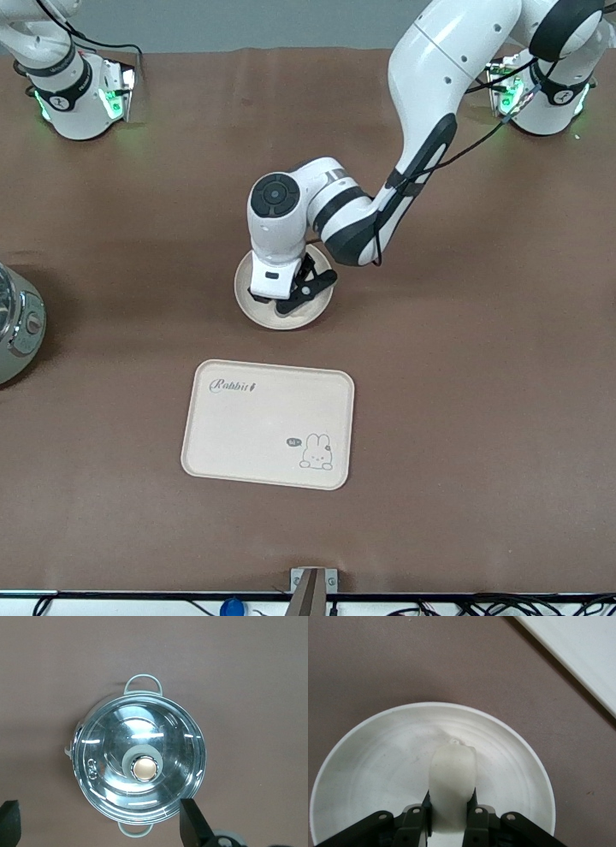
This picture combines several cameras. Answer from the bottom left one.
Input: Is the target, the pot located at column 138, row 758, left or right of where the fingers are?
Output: right
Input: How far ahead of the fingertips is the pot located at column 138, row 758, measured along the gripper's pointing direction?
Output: ~0.274 meters
